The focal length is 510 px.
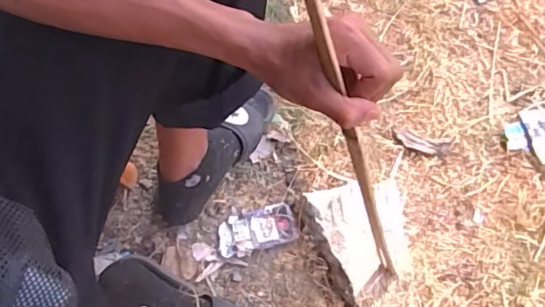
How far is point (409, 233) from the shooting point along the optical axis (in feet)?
2.594

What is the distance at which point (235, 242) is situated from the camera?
733 mm

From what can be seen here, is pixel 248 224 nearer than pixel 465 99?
Yes

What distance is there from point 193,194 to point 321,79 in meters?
0.343

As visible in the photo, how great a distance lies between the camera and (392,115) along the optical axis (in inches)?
33.36

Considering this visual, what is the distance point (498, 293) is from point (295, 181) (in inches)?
13.60

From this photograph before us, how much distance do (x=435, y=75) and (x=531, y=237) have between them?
0.989ft

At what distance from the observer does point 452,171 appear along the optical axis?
2.744 feet

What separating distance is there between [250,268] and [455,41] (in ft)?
1.786

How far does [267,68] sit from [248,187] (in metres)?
0.409

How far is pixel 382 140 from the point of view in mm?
828

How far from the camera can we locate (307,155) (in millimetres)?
799

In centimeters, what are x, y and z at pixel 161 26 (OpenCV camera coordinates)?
(-8.3, -9.5, 38.2)

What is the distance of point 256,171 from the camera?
795 mm

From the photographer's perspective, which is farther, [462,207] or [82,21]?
[462,207]

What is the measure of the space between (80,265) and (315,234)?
37.1 centimetres

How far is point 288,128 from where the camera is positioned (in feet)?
2.669

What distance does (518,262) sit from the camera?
795 millimetres

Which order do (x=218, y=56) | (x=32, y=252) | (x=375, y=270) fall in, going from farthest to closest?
(x=375, y=270), (x=218, y=56), (x=32, y=252)

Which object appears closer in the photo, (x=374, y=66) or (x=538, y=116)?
(x=374, y=66)

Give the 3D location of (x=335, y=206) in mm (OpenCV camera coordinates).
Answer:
(88, 74, 714)

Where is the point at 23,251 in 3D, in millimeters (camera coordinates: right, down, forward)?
(-170, 67, 341)

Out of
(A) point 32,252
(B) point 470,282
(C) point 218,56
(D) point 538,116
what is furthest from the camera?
(D) point 538,116
